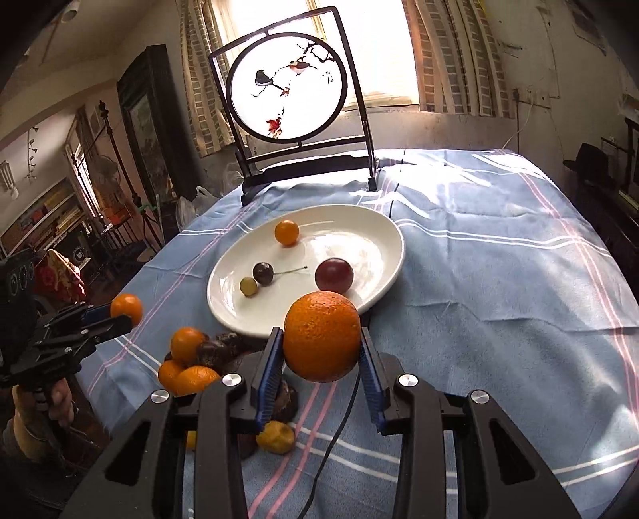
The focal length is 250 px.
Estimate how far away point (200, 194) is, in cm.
129.6
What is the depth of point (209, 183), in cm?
157.2
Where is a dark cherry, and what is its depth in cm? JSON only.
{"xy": [334, 274], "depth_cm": 25.2}
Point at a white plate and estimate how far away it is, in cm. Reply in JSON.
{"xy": [358, 235], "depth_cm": 34.6}
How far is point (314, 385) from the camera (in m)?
0.198
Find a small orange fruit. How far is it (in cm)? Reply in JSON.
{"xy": [322, 332], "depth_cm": 10.3}
